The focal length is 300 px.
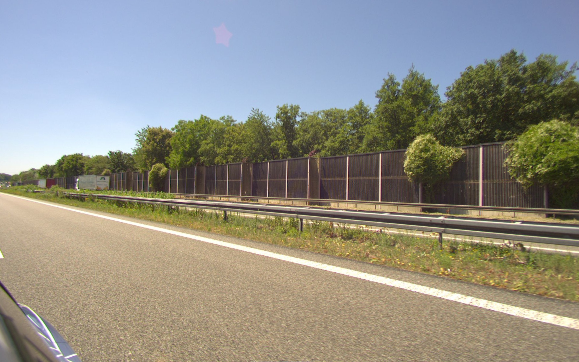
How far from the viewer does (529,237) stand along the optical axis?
5244mm

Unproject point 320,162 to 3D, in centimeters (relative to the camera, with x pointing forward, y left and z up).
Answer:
(3493, -406, 200)

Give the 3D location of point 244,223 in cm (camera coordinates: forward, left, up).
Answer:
(1140, 153, -159)

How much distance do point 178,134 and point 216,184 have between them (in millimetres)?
16474

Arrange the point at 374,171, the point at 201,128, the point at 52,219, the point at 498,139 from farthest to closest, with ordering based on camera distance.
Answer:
the point at 201,128, the point at 374,171, the point at 498,139, the point at 52,219

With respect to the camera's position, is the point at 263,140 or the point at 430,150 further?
the point at 263,140

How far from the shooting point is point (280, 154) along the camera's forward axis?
48992mm

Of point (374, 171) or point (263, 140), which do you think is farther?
point (263, 140)

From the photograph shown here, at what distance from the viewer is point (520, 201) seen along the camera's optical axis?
21.2 metres

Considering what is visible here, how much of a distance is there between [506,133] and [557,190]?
5.44 m

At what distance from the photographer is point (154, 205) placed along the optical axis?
16.4m

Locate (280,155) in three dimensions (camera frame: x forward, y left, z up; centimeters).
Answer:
(4918, 78, 382)

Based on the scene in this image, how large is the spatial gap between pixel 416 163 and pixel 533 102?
29.3ft

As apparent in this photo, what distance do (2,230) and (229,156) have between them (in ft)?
137

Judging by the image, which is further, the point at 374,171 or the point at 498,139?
the point at 374,171

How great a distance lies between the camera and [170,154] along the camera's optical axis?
2553 inches

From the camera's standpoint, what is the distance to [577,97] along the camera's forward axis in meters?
23.6

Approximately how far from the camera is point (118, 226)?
36.5 feet

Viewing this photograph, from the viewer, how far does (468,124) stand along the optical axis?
2471 centimetres

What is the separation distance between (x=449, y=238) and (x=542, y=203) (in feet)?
54.7

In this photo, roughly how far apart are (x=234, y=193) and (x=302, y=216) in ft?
117

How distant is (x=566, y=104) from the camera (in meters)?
23.8

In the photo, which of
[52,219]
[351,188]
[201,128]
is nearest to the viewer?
[52,219]
